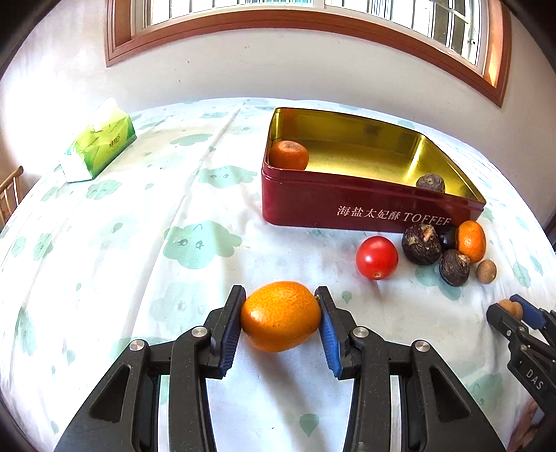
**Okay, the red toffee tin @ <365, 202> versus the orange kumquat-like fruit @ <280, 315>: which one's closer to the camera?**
Should be the orange kumquat-like fruit.

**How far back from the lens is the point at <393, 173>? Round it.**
I'd say 25 centimetres.

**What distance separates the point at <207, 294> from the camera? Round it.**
13 centimetres or so.

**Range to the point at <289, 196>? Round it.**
The point at <289, 196> sits about 16 centimetres away.

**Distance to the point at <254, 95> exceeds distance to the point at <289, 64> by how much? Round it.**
My estimate is 8 centimetres.

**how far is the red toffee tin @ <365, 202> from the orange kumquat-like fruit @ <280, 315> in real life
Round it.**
Roughly 11 centimetres.

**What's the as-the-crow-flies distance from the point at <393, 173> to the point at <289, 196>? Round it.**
Just about 18 centimetres.

